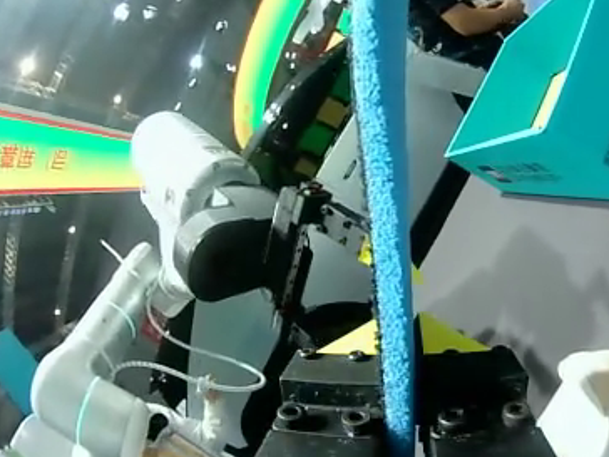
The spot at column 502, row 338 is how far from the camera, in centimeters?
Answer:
About 39.5 centimeters.
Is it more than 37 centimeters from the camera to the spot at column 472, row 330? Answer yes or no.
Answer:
Yes.
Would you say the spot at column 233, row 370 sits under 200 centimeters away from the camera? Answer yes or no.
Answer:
No.
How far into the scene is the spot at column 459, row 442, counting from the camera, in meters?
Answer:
About 0.060 meters.
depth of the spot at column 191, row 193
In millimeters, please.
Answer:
About 309 millimeters.
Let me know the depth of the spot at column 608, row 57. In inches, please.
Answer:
About 9.1 inches.
